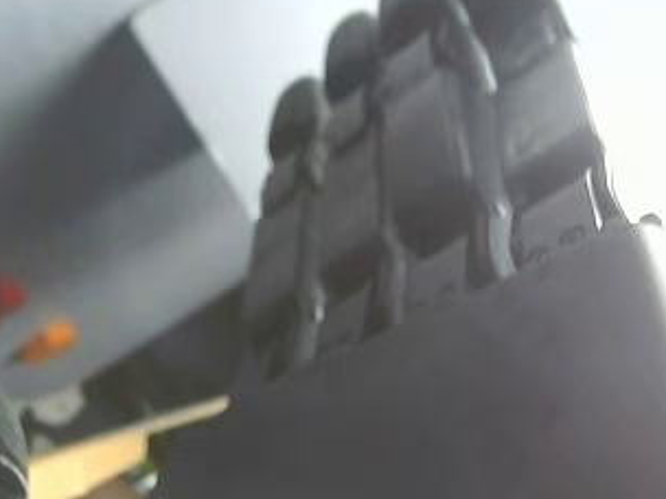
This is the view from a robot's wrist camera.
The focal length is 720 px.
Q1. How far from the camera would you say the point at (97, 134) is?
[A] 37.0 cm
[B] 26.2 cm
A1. A

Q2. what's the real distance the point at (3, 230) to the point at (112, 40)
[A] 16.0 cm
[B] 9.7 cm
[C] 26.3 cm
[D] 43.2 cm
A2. A

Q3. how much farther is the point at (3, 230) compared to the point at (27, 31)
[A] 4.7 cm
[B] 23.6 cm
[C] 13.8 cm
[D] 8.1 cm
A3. C

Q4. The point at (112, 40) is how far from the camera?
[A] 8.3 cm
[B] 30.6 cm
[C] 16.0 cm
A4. B

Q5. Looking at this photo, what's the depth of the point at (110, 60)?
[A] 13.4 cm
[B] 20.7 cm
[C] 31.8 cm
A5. C

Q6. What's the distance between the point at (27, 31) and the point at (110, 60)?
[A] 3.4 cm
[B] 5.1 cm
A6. B

